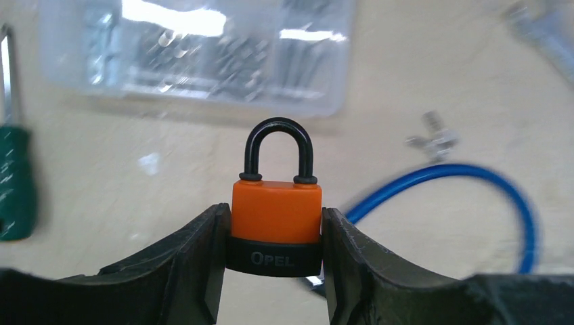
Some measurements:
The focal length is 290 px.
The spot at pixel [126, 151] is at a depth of 23.7 centimetres.
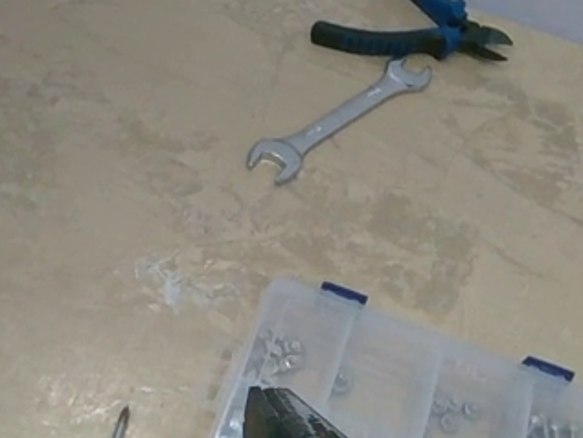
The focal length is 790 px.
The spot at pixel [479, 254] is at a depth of 54.2 centimetres.
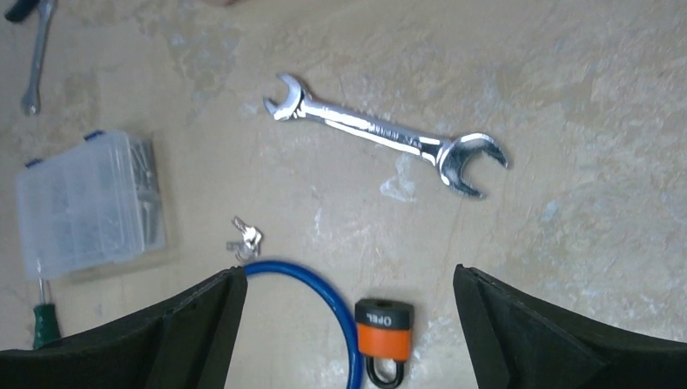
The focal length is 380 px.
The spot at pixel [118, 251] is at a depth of 40.1 centimetres.
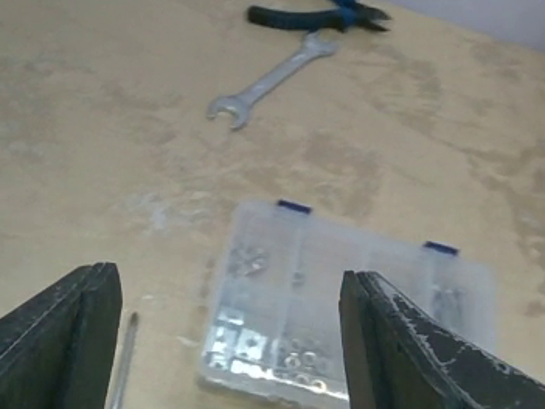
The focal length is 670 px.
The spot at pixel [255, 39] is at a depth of 64.7 centimetres.
